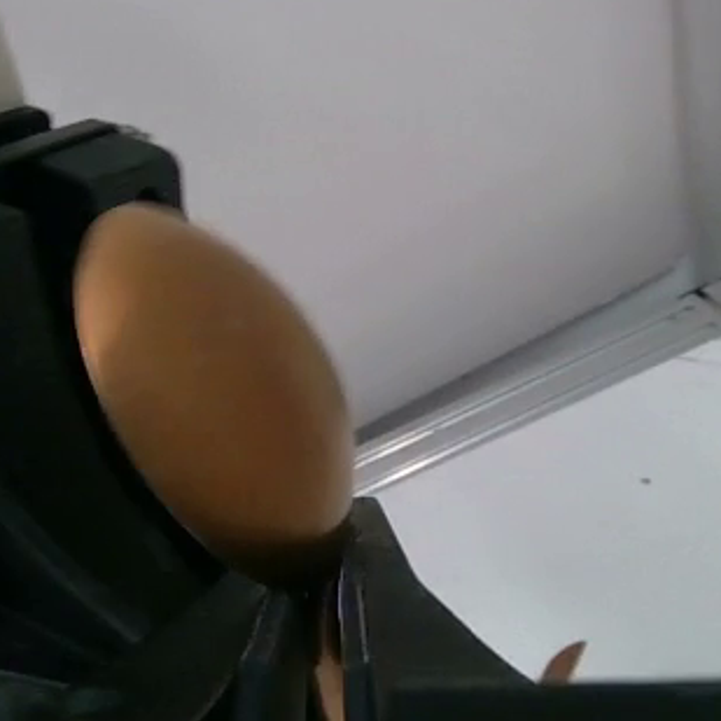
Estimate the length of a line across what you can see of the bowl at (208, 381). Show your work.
True size ≈ 2.8 cm
Edges: (126, 451), (308, 324)
Size in pixels = √((308 − 126)² + (451 − 324)²) = 222 px
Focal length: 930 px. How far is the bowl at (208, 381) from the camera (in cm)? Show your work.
Distance = focal length × true size ÷ size in pixels = 930 × 2.8 ÷ 222 = 11.7 cm
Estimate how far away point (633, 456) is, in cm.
60.7
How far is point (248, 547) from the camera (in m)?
0.118
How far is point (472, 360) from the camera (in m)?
0.813
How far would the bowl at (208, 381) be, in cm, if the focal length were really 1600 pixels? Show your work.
Distance = focal length × true size ÷ size in pixels = 1600 × 2.8 ÷ 222 = 20.2 cm
